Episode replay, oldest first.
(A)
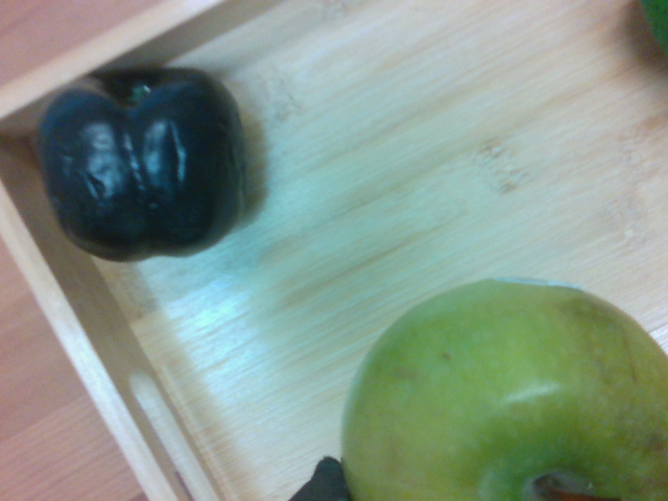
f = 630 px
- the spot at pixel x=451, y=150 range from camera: 22.4 centimeters
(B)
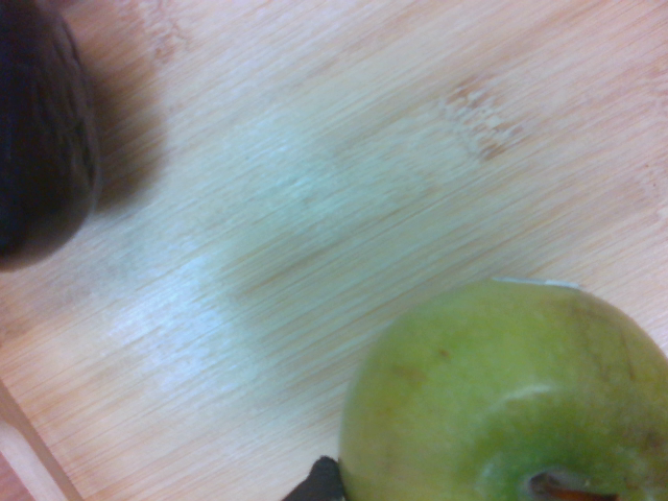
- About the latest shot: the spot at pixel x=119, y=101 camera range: 15.6 centimeters
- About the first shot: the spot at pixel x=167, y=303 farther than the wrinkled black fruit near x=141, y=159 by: 5.4 centimeters
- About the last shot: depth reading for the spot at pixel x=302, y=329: 16.6 centimeters
